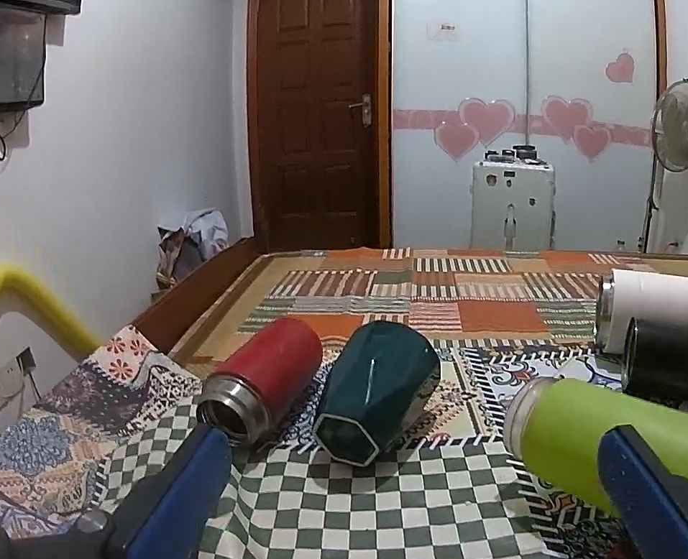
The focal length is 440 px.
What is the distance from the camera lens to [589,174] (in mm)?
2013

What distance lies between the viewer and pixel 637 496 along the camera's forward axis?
0.075 m

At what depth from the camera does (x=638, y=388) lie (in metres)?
0.288

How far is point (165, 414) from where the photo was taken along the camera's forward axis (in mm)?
373

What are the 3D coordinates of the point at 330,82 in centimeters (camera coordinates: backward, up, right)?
(-264.5, 125.6, -12.1)

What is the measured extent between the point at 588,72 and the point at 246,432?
7.732ft

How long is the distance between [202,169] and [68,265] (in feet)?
4.016

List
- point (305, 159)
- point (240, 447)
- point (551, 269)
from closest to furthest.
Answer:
point (240, 447) < point (551, 269) < point (305, 159)

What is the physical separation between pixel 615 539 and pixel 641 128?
7.958 ft

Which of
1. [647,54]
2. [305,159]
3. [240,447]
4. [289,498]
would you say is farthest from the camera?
[305,159]

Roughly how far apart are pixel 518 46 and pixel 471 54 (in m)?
0.248

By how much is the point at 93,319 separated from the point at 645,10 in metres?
2.972

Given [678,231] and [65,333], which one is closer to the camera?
[65,333]

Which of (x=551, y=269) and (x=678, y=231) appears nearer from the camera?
(x=551, y=269)

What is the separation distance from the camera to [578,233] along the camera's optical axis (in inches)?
83.23

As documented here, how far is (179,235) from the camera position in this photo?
1.868 meters

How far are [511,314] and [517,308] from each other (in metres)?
0.038

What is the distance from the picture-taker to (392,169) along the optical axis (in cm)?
219.0

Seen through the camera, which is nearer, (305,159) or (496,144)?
(496,144)

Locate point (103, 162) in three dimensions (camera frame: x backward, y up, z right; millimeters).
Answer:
(-1453, 443, -919)

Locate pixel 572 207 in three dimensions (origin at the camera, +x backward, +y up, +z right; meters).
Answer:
(-2.083, 0.397, 1.186)

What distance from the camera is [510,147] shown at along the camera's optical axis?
2052 millimetres

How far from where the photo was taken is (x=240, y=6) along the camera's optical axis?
252.9 cm
